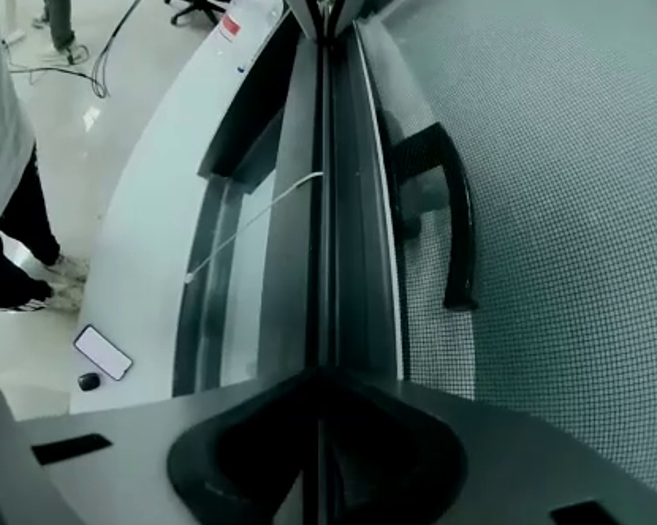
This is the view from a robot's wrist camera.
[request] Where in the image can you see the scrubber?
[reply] Scrubber not visible.
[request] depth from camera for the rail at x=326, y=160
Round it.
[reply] 6 inches.
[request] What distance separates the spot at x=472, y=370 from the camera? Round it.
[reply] 5 inches.
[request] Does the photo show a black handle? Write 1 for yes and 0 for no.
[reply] 1
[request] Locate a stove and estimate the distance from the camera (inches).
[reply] Not found.
